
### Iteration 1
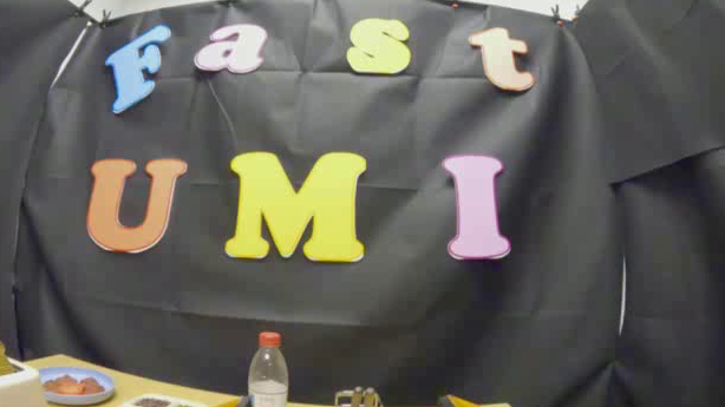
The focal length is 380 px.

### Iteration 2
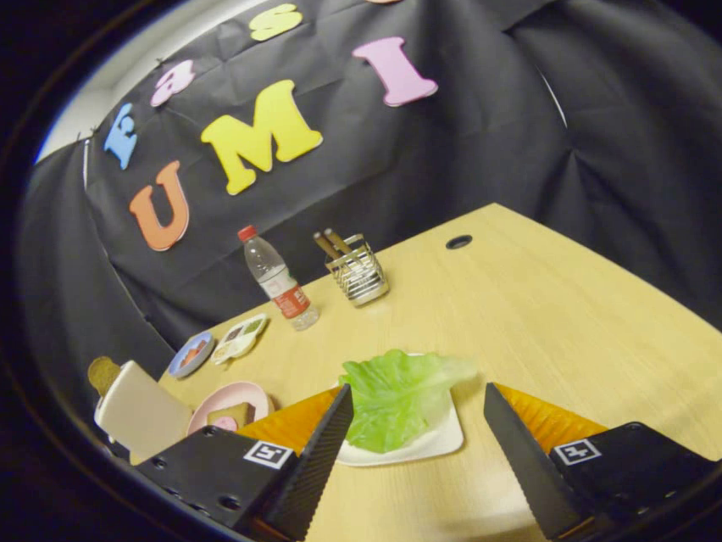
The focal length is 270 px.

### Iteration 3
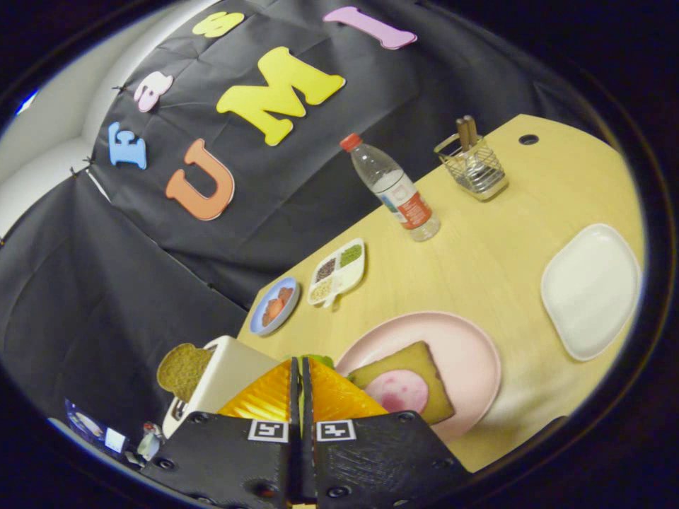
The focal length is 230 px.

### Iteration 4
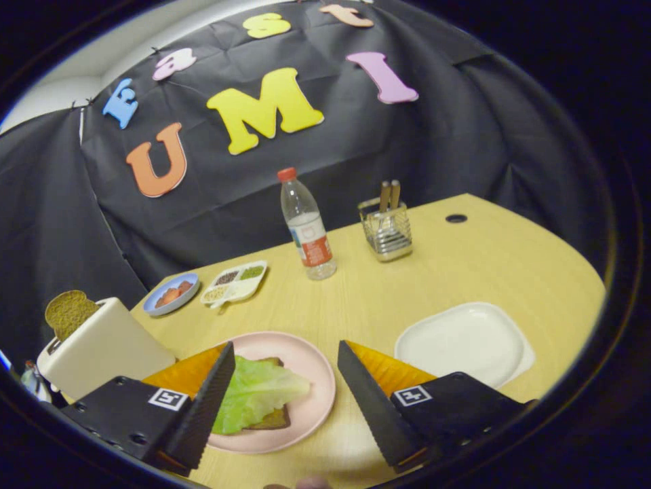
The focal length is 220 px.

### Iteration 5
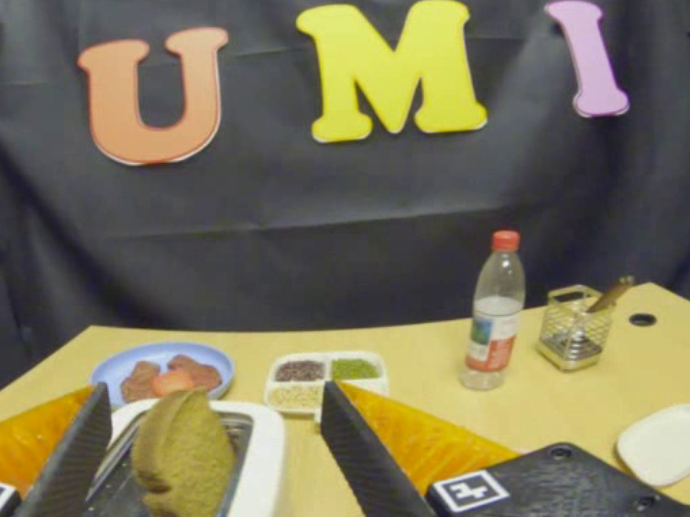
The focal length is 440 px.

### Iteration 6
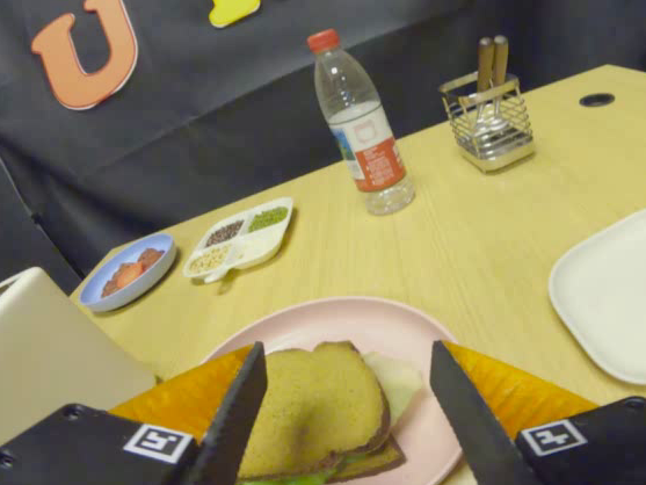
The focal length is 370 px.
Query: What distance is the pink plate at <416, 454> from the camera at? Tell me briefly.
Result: 16.5 cm, roughly.
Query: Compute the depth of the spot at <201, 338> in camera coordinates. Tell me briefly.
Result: Around 36.9 cm.
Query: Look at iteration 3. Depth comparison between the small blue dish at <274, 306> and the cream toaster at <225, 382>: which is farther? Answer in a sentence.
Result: The small blue dish is farther.
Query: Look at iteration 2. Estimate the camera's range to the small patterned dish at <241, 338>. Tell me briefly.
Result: Looks like 59.9 cm.
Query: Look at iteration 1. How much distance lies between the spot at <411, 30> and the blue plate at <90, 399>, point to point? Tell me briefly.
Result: ~142.9 cm
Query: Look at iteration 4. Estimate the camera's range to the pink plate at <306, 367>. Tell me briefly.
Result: Estimated at 21.5 cm.
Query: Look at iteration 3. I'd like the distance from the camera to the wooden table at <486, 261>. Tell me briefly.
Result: Close to 26.3 cm.
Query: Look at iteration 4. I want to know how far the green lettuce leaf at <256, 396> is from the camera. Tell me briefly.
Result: Roughly 15.6 cm.
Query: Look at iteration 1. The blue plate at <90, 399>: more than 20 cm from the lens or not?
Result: Yep.
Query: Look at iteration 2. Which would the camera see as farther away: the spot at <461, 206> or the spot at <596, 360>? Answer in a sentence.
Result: It would be the spot at <461, 206>.
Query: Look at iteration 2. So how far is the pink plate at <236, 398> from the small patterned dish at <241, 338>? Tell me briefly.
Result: Roughly 24.2 cm.
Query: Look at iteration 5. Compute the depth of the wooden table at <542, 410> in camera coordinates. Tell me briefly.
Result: About 47.8 cm.
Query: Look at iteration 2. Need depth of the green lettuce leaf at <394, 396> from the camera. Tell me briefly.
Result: Somewhere near 23.5 cm.
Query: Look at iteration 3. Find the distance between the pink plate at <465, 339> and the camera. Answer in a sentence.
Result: The pink plate at <465, 339> sits about 19.6 cm away.
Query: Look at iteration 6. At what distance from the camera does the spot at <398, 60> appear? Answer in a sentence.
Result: It's about 66.0 cm away.
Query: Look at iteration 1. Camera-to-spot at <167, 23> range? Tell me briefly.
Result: Estimated at 110.9 cm.
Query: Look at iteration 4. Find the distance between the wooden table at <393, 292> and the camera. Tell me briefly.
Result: Depth: 32.5 cm.
